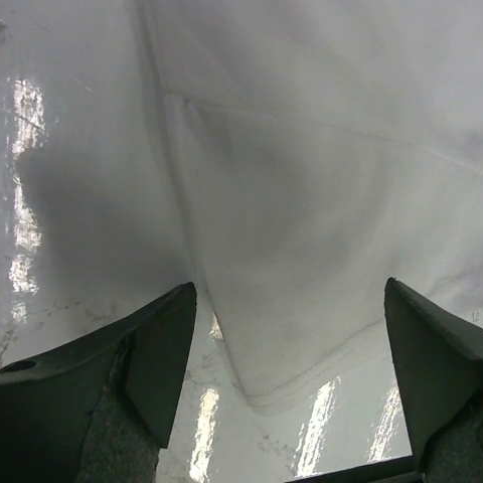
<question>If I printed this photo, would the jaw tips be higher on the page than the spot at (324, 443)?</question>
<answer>Yes.</answer>
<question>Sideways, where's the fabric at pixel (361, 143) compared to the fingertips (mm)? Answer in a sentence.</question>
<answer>The left-right offset of the fabric at pixel (361, 143) with respect to the end effector is 30 millimetres to the right.</answer>
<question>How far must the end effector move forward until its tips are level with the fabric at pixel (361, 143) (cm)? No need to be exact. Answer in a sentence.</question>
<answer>To be level with the fabric at pixel (361, 143), the gripper must still advance 5 centimetres.</answer>
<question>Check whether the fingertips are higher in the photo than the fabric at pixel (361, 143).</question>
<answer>No.</answer>
